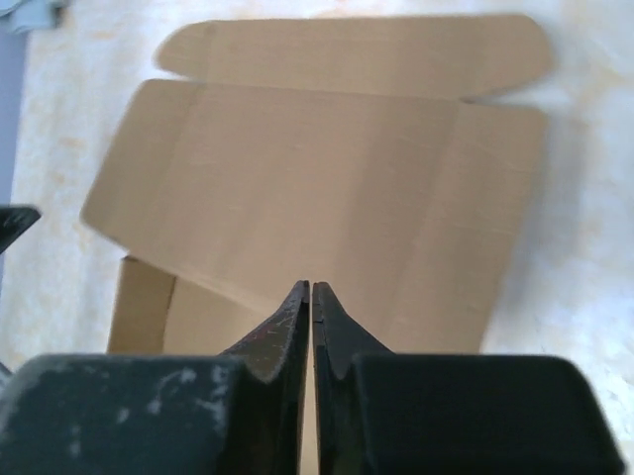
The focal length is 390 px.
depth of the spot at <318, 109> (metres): 0.321
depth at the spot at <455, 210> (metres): 0.267
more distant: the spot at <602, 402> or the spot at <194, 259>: spot at <194, 259>
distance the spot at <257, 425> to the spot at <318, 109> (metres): 0.307
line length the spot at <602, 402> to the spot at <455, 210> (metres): 0.144
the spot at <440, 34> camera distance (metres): 0.271
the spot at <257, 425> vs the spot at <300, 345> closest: spot at <257, 425>
